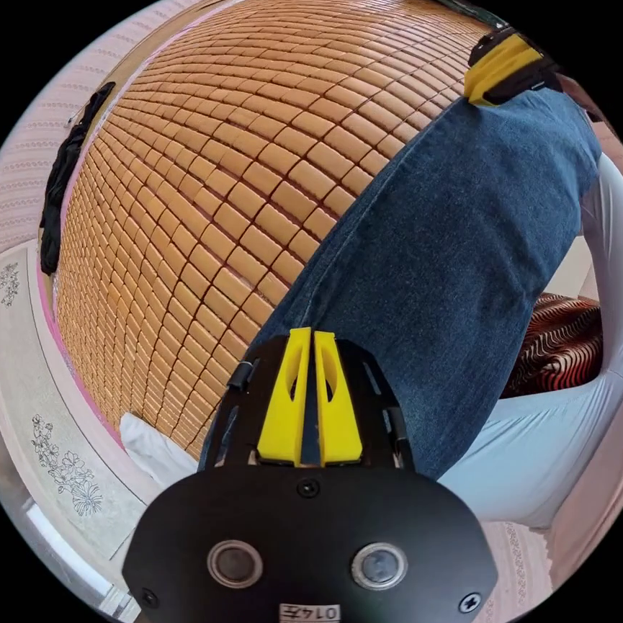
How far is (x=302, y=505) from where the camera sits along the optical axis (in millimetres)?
37

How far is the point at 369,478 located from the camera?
0.043m

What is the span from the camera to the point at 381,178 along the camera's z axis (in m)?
0.167

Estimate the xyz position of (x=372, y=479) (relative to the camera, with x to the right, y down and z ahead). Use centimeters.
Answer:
(1.7, 4.6, 4.3)

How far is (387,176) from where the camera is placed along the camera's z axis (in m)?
0.164

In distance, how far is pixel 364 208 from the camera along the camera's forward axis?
0.172 m

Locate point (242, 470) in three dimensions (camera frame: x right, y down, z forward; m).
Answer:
(-0.020, 0.045, 0.045)

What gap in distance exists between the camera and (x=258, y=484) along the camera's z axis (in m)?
0.042

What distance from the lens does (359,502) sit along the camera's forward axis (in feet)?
0.123

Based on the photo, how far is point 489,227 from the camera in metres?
0.140

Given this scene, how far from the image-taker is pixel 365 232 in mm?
173
